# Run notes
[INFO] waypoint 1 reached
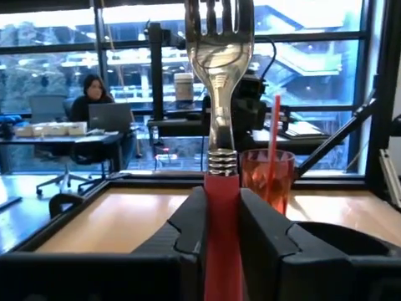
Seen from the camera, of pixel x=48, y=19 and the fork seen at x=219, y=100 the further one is pixel x=48, y=19.
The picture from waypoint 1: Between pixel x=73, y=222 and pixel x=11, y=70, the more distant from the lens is pixel x=11, y=70.
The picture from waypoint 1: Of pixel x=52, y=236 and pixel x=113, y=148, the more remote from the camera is pixel x=113, y=148.
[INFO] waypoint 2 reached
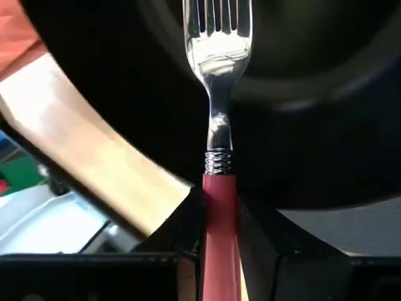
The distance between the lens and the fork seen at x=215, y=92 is 0.10 m.
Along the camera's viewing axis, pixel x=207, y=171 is 0.10 m out.
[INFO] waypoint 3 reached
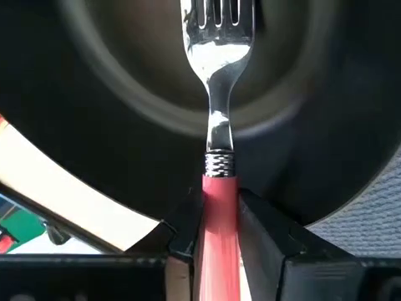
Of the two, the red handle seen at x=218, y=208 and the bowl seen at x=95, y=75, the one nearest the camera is the red handle.
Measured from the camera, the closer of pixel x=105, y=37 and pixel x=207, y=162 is pixel x=207, y=162.
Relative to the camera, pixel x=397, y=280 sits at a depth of 0.03 m.
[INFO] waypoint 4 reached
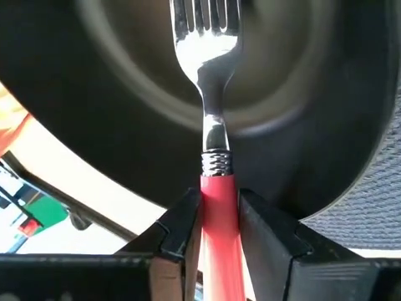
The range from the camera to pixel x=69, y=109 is 0.15 m.
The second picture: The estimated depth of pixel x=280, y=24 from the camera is 0.12 m.
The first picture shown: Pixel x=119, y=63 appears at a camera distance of 3.31 m.
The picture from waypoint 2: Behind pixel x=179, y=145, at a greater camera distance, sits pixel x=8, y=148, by 2.38 m.
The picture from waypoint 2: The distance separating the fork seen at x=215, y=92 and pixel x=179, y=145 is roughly 0.05 m.
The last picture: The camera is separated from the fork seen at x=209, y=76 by 0.10 m.
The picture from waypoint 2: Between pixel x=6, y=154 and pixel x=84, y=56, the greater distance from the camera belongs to pixel x=6, y=154.
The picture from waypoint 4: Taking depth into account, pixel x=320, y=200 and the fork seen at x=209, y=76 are 0.06 m apart.
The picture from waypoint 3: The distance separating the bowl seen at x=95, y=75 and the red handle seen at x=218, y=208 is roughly 0.11 m.
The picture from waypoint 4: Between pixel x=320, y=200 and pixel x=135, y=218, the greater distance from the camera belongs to pixel x=135, y=218.
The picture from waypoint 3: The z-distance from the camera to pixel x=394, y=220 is 0.15 m.
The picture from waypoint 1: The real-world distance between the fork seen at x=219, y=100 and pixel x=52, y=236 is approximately 0.55 m.
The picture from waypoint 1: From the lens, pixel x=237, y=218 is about 0.09 m away.
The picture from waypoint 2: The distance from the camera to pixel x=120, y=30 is 0.14 m.
